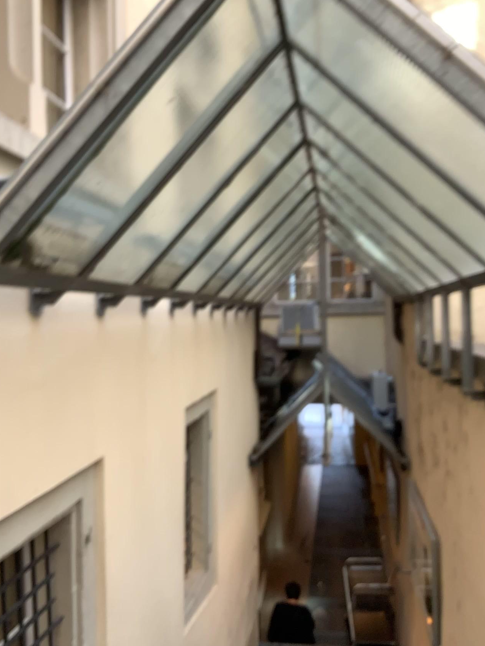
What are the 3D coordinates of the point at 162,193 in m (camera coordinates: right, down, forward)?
(-0.30, -0.48, 2.32)

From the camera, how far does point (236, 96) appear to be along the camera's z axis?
6.92ft

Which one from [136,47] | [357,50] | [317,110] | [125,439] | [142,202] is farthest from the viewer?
[125,439]

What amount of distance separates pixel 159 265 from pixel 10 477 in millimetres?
1214

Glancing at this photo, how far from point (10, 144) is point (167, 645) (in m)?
3.26

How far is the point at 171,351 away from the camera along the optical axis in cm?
401

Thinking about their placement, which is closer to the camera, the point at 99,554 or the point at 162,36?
the point at 162,36

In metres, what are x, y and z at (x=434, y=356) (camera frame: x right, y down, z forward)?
(1.33, 0.23, 4.30)

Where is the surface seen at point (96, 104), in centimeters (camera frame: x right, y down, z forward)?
(-36, -54, 154)

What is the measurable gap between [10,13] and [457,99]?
5.78ft

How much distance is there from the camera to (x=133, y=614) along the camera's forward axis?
3.24 meters

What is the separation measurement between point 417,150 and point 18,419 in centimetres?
158

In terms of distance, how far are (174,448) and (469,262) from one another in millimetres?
2208

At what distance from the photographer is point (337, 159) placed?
284 cm

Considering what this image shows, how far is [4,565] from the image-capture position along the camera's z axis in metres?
2.22

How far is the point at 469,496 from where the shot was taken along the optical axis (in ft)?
11.7

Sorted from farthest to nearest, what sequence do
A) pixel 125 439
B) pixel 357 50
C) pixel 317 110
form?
pixel 125 439 > pixel 317 110 > pixel 357 50

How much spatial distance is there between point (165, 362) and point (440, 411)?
1963 mm

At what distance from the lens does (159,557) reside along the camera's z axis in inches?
147

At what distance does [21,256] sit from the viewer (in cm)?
177

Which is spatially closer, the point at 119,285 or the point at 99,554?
the point at 119,285

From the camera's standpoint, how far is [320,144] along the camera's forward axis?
291cm

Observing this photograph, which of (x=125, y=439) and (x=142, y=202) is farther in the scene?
(x=125, y=439)
